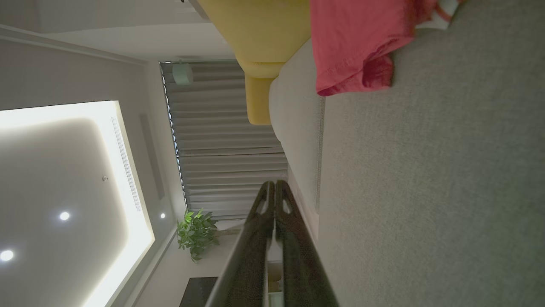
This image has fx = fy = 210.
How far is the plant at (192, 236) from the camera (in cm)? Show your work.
Physical size ~ 59.3 cm
Edge pixels: (178, 238), (215, 233)
Size in pixels = sqrt((215 - 178)**2 + (238 - 233)**2) = 37 px
Depth = focal length * physical size / size in pixels = 210 * 59.3 / 37 = 336.6 cm
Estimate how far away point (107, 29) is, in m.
1.532
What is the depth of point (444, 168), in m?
0.128
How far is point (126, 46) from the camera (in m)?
2.141
